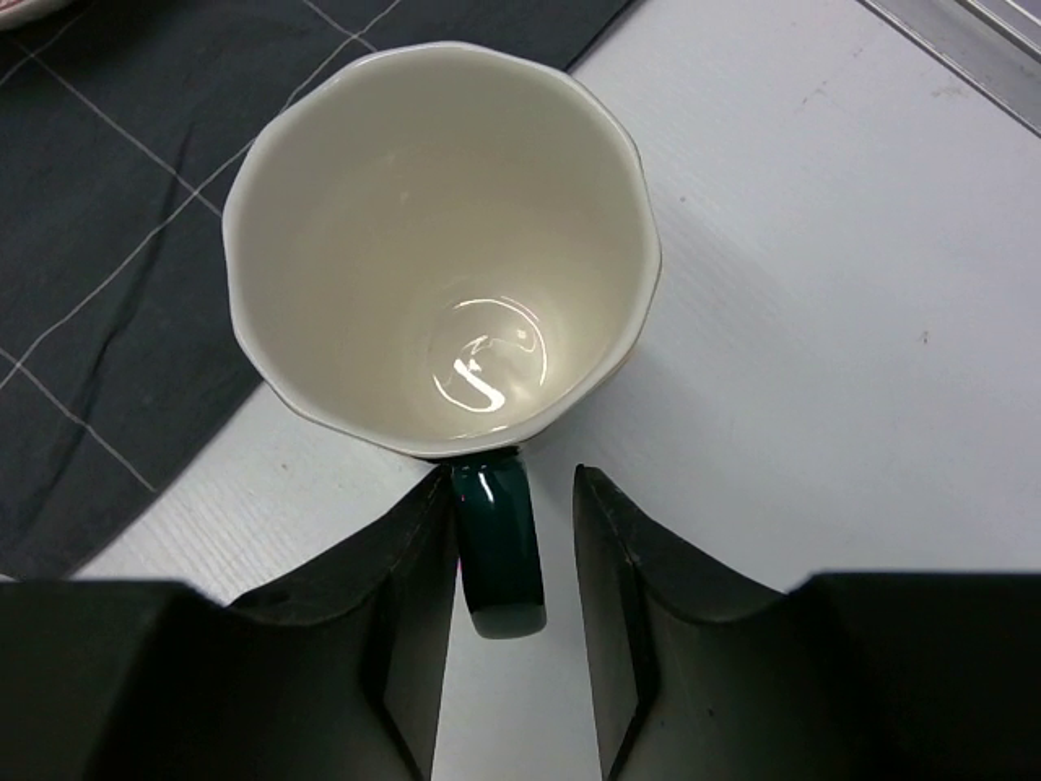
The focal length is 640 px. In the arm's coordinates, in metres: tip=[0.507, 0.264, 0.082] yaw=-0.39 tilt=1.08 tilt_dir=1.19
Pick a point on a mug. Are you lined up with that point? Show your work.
Mug: at (443, 248)
Going straight down, the gripper lands at: (514, 477)
Error right in the image ~ -0.017 m
Error up in the image ~ 0.054 m
Image right, in the arm's axes = (cos(yaw), sin(yaw)) = (cos(-0.39), sin(-0.39)) = (0.925, -0.380)
Image up, in the arm's axes = (-sin(yaw), cos(yaw)) = (0.380, 0.925)
Move = error right * image right + error up * image up = -0.017 * (0.925, -0.380) + 0.054 * (0.380, 0.925) = (0.005, 0.056) m
New position = tip + move = (0.507, 0.264) + (0.005, 0.056) = (0.512, 0.320) m
Length of the move = sqrt(0.005**2 + 0.056**2) = 0.056 m
Lined up (within 0.02 m)? 0.056 >= 0.02, so no
